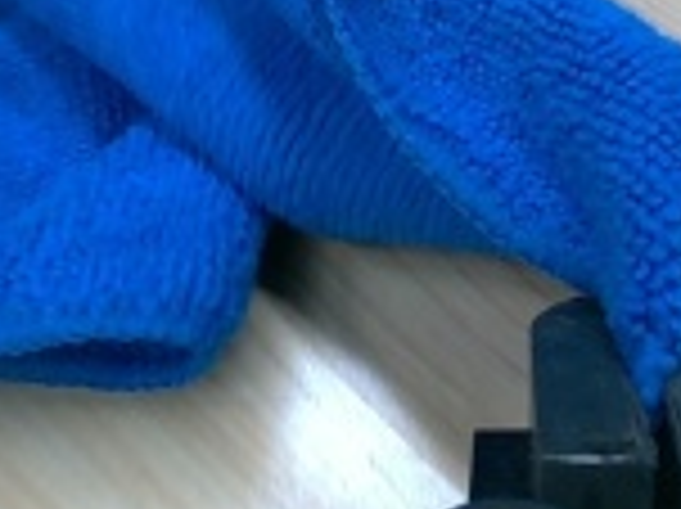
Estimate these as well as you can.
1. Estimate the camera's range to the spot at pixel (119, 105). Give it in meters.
~0.170 meters
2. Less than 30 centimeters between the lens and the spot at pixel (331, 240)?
Yes
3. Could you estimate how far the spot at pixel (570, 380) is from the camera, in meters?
~0.087 meters
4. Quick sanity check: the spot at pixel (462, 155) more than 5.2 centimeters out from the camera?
Yes
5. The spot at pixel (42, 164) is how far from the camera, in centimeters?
~16.6 centimeters
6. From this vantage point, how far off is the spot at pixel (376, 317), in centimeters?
~14.8 centimeters
